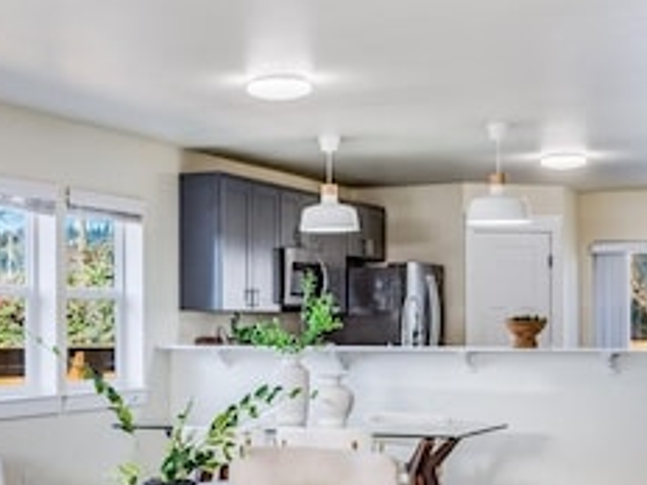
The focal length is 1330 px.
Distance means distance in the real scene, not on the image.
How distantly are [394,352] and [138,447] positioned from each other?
166 centimetres

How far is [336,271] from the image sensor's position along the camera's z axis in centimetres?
1011

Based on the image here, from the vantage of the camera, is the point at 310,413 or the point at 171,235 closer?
the point at 310,413

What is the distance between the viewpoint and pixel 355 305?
10.3 m

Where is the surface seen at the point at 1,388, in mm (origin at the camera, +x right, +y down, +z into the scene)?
(-1684, 766, 6783)

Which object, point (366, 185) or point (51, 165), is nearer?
point (51, 165)

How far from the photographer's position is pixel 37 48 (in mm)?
5392

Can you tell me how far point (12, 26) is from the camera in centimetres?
499

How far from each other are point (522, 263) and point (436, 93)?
4.90 m

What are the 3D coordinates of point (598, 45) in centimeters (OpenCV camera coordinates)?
(110, -79, 564)

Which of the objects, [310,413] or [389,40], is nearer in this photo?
[389,40]

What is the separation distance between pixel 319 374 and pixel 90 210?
1797mm

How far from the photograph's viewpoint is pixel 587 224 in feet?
39.7

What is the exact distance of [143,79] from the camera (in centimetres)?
610

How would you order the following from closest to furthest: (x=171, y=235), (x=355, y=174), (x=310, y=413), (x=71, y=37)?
(x=71, y=37), (x=310, y=413), (x=171, y=235), (x=355, y=174)

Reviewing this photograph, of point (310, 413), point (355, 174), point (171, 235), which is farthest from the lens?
point (355, 174)

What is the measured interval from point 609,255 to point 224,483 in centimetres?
602

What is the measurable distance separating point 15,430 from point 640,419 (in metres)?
3.37

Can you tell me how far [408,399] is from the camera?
7994mm

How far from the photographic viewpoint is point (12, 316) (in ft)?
22.8

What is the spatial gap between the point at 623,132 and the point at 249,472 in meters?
4.00

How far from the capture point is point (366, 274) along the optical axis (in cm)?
1037

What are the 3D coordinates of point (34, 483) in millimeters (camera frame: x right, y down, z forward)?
(-1525, 1279, 6854)
